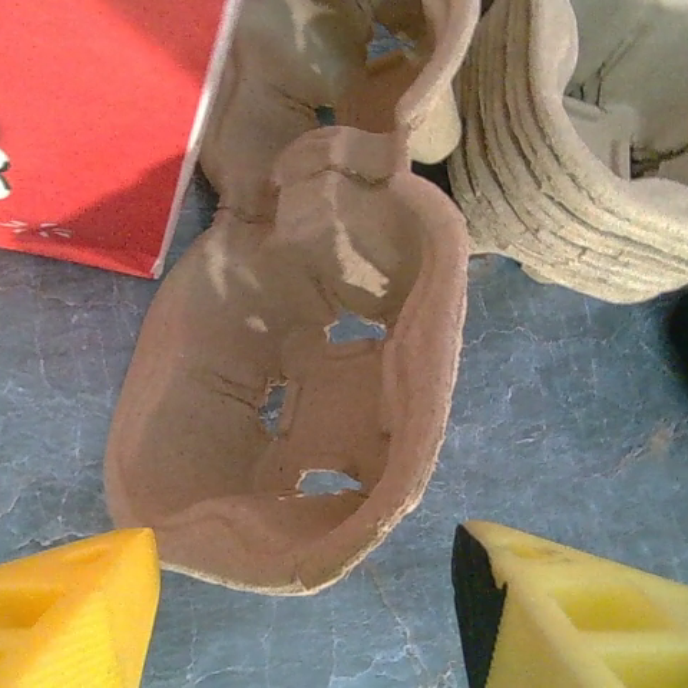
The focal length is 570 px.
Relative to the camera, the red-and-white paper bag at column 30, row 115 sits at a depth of 106 millimeters.
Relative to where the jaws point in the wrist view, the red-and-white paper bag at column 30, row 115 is 65 millimeters up.
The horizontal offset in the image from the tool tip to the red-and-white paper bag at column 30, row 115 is 52 millimeters to the left.
